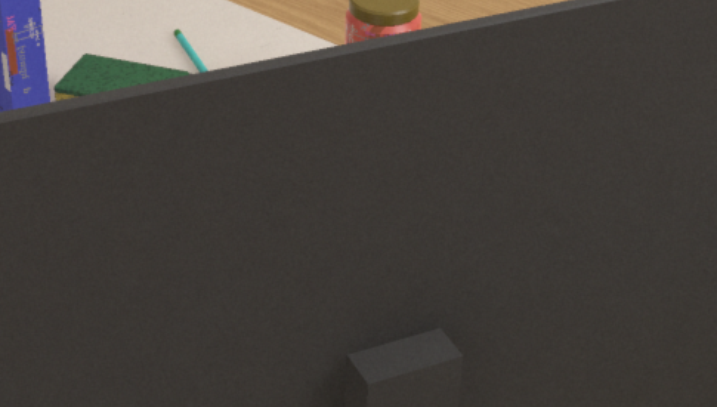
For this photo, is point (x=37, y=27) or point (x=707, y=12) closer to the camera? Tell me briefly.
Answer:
Point (x=707, y=12) is closer to the camera.
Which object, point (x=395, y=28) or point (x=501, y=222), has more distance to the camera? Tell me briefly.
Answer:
That's point (x=395, y=28).
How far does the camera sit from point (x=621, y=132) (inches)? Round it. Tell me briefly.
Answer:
Somewhere near 30 in.
